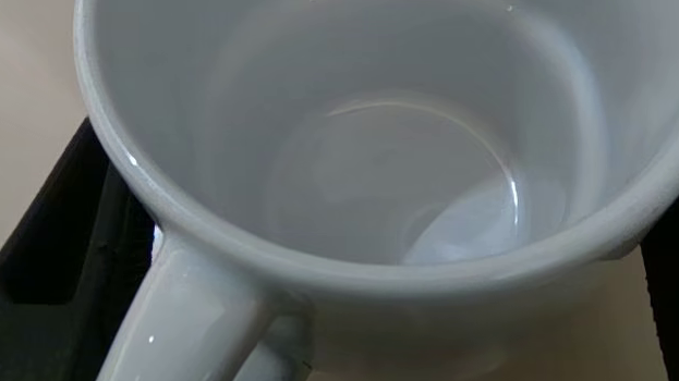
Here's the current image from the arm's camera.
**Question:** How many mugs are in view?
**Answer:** There is one mug in view.

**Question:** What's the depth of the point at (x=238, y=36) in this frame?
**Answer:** 11.5cm

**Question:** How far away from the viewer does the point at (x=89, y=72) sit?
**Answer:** 7.9cm

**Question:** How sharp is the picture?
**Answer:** The picture is somewhat soft and lacks fine detail.

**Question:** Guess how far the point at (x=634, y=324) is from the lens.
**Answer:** 13.9cm

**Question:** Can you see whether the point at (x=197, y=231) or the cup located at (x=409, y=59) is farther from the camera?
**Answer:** The cup located at (x=409, y=59)

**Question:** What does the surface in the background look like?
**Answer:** A plain, pale beige surface

